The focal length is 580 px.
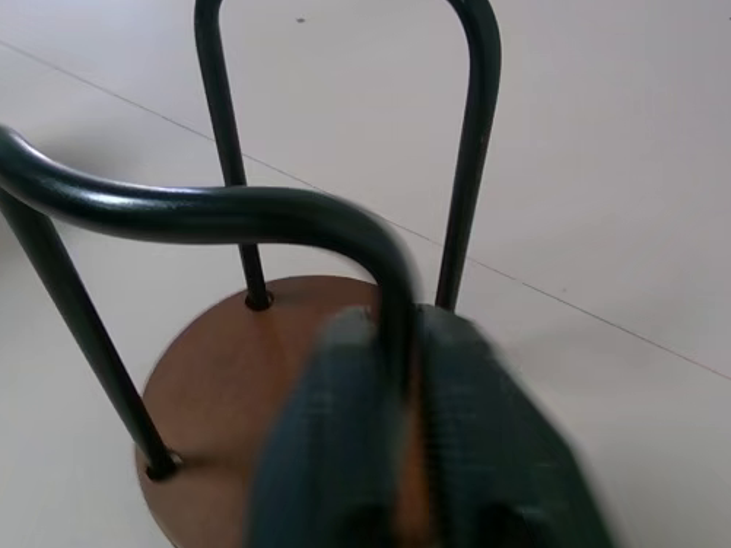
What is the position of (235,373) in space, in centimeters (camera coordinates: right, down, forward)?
(-4.1, 3.2, 18.2)

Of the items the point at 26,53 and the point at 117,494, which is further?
the point at 26,53

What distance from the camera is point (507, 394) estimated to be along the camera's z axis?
0.075 meters

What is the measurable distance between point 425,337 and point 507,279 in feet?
0.467

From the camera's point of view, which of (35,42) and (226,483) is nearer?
(226,483)

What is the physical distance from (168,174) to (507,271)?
157 millimetres

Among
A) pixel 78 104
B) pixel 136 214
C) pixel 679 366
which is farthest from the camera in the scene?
pixel 78 104

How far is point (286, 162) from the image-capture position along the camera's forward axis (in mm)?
266

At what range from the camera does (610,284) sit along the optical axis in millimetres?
219

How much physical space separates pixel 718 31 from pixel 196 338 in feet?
1.157

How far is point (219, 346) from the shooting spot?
0.189 meters

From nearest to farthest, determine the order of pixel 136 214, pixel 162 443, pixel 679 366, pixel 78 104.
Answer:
1. pixel 136 214
2. pixel 162 443
3. pixel 679 366
4. pixel 78 104

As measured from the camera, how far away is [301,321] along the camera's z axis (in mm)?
195

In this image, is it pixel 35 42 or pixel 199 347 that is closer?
pixel 199 347

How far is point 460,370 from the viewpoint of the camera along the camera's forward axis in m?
0.078

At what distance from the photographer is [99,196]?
62 mm

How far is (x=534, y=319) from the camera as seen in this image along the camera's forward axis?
0.208 metres

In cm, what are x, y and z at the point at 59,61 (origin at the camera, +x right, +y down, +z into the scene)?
(-18.6, -12.9, 33.3)

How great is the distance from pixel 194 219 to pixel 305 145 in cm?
21.9

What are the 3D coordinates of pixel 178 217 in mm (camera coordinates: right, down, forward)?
(-21, -6, 63)

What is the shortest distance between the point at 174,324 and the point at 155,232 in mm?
150

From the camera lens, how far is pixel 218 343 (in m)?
0.189
